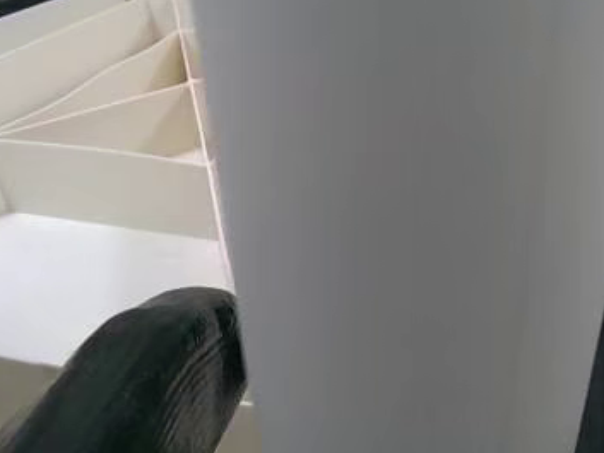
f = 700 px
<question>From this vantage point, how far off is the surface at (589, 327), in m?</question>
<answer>0.065m.</answer>
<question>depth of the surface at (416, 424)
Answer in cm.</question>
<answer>6.1cm.</answer>
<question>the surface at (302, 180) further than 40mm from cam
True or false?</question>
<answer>True.</answer>
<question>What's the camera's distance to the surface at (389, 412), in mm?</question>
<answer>61mm.</answer>
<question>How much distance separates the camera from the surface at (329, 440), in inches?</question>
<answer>2.6in.</answer>
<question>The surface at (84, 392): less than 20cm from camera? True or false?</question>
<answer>True.</answer>
